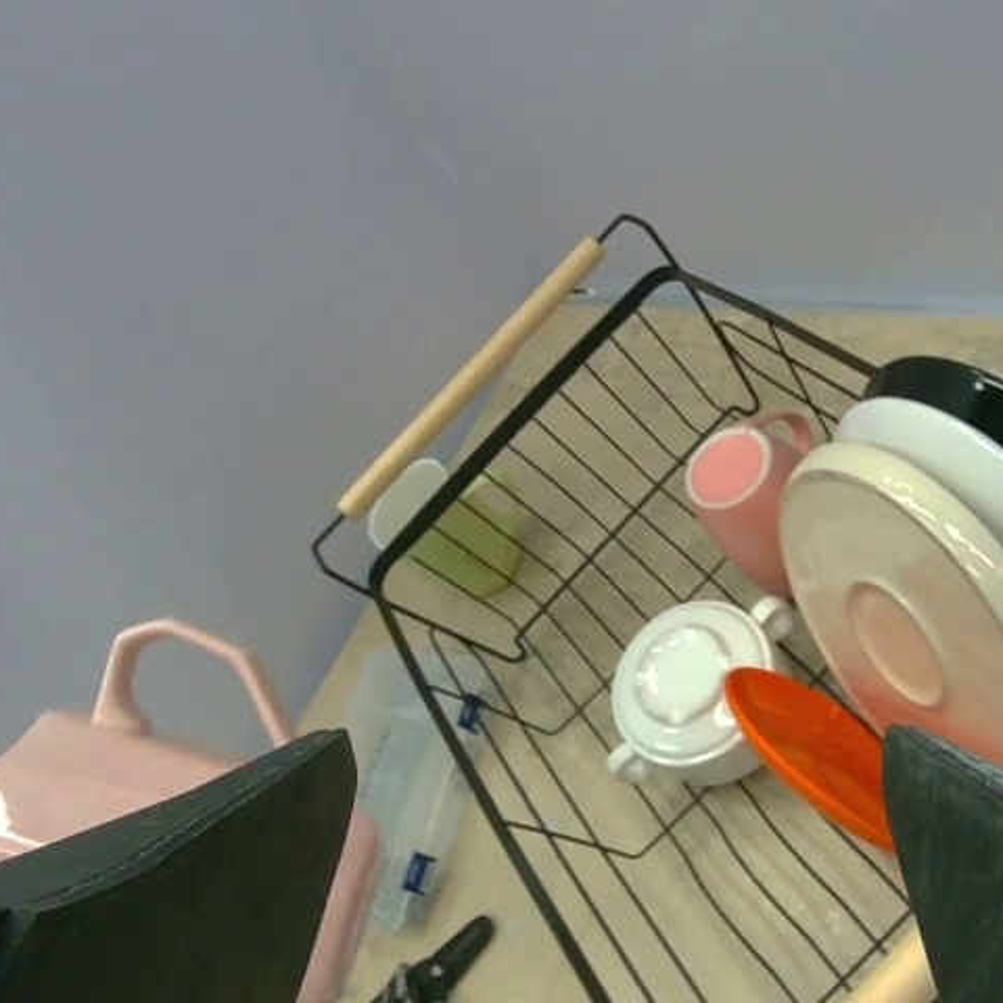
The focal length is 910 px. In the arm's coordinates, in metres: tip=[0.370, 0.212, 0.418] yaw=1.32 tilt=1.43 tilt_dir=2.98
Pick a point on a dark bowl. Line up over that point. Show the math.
Dark bowl: pixel (930, 381)
Going straight down, the gripper lands: right of the picture
Error right in the picture ≈ 0.046 m (as if seen from straight overhead; perspective puts the point's pixel left of the landing spot)
Error up in the picture ≈ 0.239 m
Picture right, in the arm's axes = (cos(yaw), sin(yaw)) = (cos(1.32), sin(1.32)) = (0.248, 0.969)
Picture up, in the arm's axes = (-sin(yaw), cos(yaw)) = (-0.969, 0.248)
Move = error right · picture right + error up · picture up = 0.046 · (0.248, 0.969) + 0.239 · (-0.969, 0.248) = (-0.220, 0.104) m
New position = tip + move = (0.370, 0.212) + (-0.220, 0.104) = (0.150, 0.316) m
Length of the move = √((-0.220)² + 0.104²) = 0.243 m
Already lined up (within 0.02 m)? 0.243 ≥ 0.02, so no
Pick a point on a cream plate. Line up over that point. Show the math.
Cream plate: pixel (912, 594)
Going straight down, the gripper lands: right of the picture
Error right in the picture ≈ 0.005 m (as if seen from straight overhead; perspective puts the point's pixel left of the landing spot)
Error up in the picture ≈ 0.167 m
Picture right, in the arm's axes = (cos(yaw), sin(yaw)) = (cos(1.32), sin(1.32)) = (0.248, 0.969)
Picture up, in the arm's axes = (-sin(yaw), cos(yaw)) = (-0.969, 0.248)
Move = error right · picture right + error up · picture up = 0.005 · (0.248, 0.969) + 0.167 · (-0.969, 0.248) = (-0.161, 0.046) m
New position = tip + move = (0.370, 0.212) + (-0.161, 0.046) = (0.209, 0.258) m
Length of the move = √((-0.161)² + 0.046²) = 0.167 m
Already lined up (within 0.02 m)? 0.167 ≥ 0.02, so no
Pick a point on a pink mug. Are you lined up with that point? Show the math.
Pink mug: pixel (740, 464)
Going straight down, the gripper lands: right of the picture
Error right in the picture ≈ -0.075 m
Error up in the picture ≈ 0.293 m
Picture right, in the arm's axes = (cos(yaw), sin(yaw)) = (cos(1.32), sin(1.32)) = (0.248, 0.969)
Picture up, in the arm's axes = (-sin(yaw), cos(yaw)) = (-0.969, 0.248)
Move = error right · picture right + error up · picture up = -0.075 · (0.248, 0.969) + 0.293 · (-0.969, 0.248) = (-0.303, 0.000) m
New position = tip + move = (0.370, 0.212) + (-0.303, 0.000) = (0.067, 0.212) m
Length of the move = √((-0.303)² + 0.000²) = 0.303 m
Lined up (within 0.02 m)? 0.303 ≥ 0.02, so no
